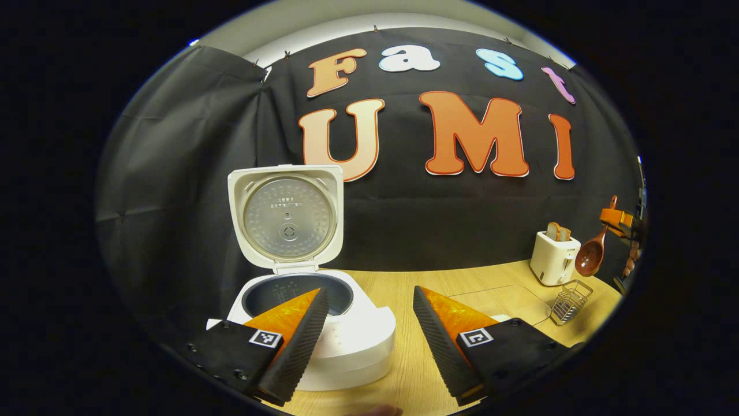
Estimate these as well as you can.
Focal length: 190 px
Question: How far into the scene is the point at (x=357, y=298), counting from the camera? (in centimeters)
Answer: 27.0

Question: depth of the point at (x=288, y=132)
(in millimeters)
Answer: 669

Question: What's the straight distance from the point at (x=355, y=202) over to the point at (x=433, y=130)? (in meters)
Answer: 0.352

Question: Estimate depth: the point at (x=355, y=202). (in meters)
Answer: 0.590

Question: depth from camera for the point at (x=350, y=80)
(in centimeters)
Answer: 53.2

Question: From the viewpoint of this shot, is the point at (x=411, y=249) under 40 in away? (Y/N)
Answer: Y

